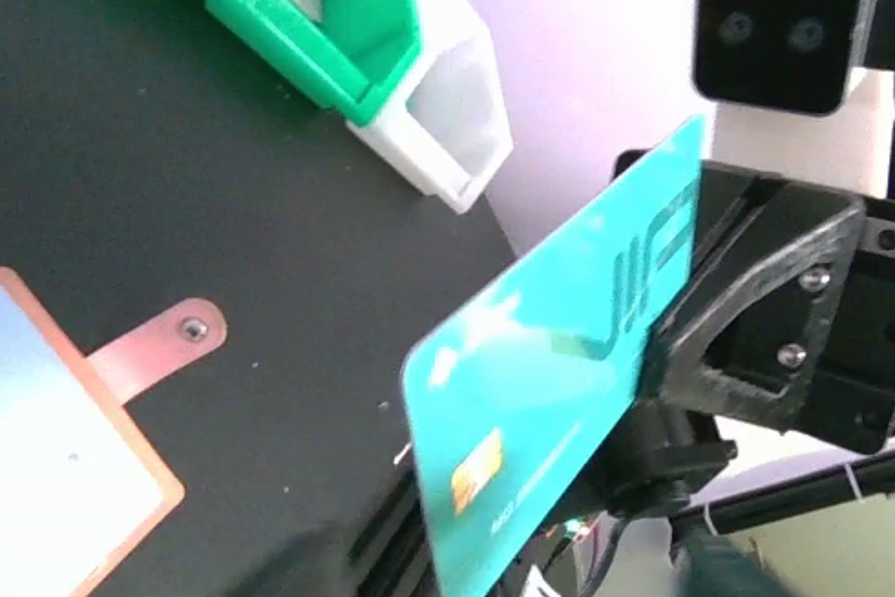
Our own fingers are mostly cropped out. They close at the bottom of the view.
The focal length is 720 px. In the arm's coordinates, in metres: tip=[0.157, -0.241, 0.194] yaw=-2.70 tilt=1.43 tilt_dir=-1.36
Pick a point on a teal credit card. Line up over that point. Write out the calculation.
Teal credit card: at (521, 380)
Where the gripper would land: (464, 587)
Error right in the picture ≈ -0.015 m (measured in the arm's xy plane; from this camera angle, the point appears right of the landing spot)
Error up in the picture ≈ 0.018 m
Picture right, in the arm's axes = (cos(yaw), sin(yaw)) = (cos(-2.70), sin(-2.70)) = (-0.904, -0.427)
Picture up, in the arm's axes = (-sin(yaw), cos(yaw)) = (0.427, -0.904)
Move = error right × picture right + error up × picture up = -0.015 × (-0.904, -0.427) + 0.018 × (0.427, -0.904) = (0.021, -0.010) m
Target = tip + move = (0.157, -0.241) + (0.021, -0.010) = (0.178, -0.251) m
Length of the move = √(0.021² + (-0.010)²) = 0.023 m
Already lined up (within 0.02 m)? 0.023 ≥ 0.02, so no
